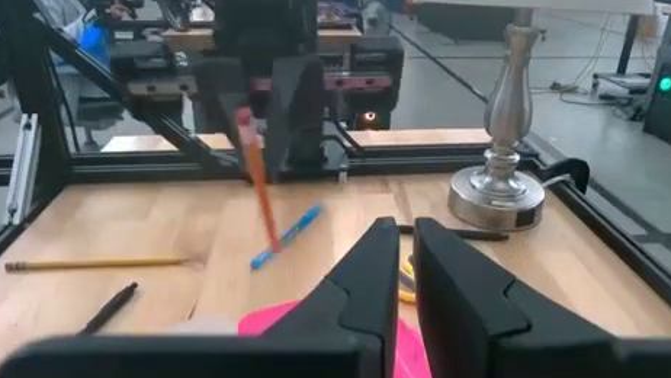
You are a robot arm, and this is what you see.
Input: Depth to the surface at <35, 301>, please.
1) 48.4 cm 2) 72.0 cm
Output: 1)
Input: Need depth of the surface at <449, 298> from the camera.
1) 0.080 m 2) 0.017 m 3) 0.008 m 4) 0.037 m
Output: 1)
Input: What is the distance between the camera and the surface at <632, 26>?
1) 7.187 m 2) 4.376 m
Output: 2)
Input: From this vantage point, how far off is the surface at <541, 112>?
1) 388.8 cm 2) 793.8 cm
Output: 1)
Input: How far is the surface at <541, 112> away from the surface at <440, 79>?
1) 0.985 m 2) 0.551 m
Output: 1)
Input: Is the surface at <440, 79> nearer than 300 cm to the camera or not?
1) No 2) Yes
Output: 1)
